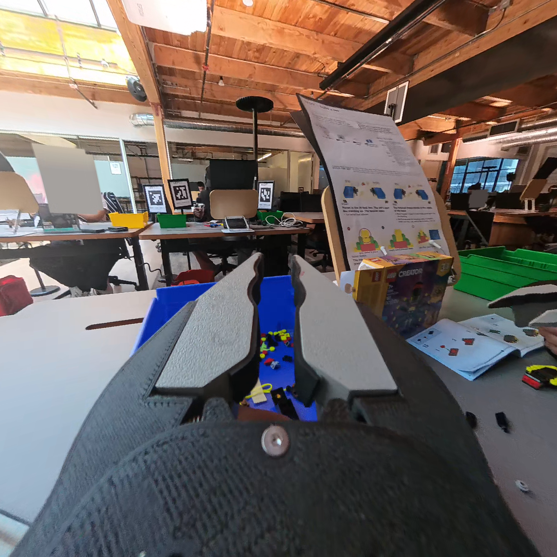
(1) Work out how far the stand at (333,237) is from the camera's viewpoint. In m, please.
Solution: ~0.42 m
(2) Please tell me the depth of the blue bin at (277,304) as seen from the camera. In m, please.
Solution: ~0.41 m
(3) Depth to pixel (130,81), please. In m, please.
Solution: ~4.48 m
